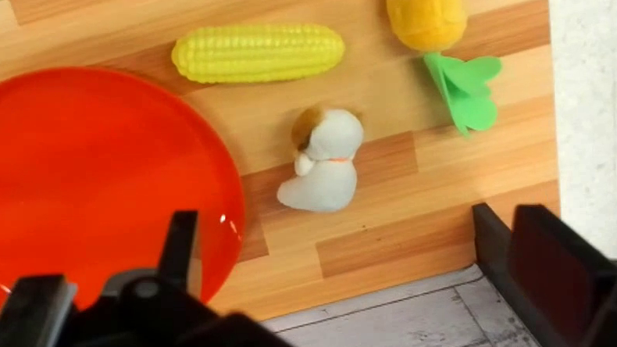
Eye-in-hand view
Check whether the distance from the camera to the white small doll at pixel <327, 183> is below 500 millimetres. True or false?
Answer: True.
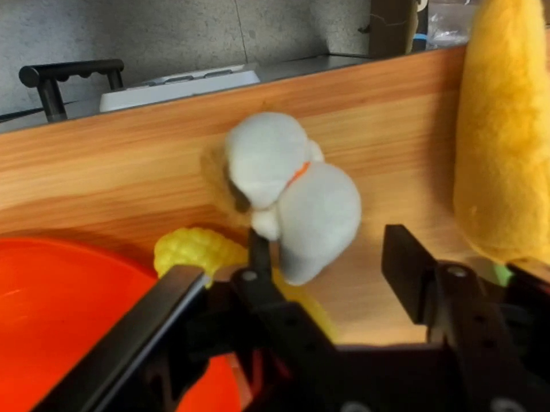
Check whether the distance from the camera to the wooden counter at pixel <135, 152> is below 80 millimetres. True or false?
Answer: False.
